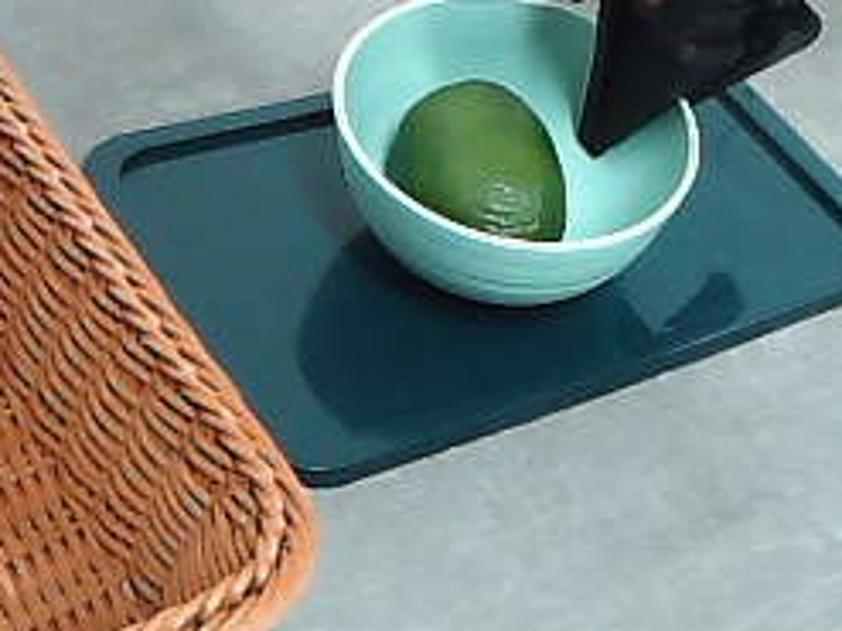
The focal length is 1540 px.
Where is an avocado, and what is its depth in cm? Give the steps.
Pixel: (472, 158)
Edges: (403, 123), (565, 188)
Size in pixels = √((565 - 403)² + (188 - 123)²) = 175 px
Actual size ≈ 5.8 cm
Depth = focal length · actual size / size in pixels = 1540 · 5.8 / 175 = 51.0 cm
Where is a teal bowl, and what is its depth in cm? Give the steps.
Pixel: (530, 46)
Edges: (365, 24), (629, 261)
Size in pixels = √((629 - 365)² + (261 - 24)²) = 355 px
Actual size ≈ 11.8 cm
Depth = focal length · actual size / size in pixels = 1540 · 11.8 / 355 = 51.2 cm
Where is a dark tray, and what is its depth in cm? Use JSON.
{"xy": [373, 370], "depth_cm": 49.2}
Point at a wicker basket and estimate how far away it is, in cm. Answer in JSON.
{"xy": [107, 530], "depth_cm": 42.6}
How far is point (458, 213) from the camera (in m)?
0.496
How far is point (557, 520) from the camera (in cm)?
47.2
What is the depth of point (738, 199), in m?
0.585
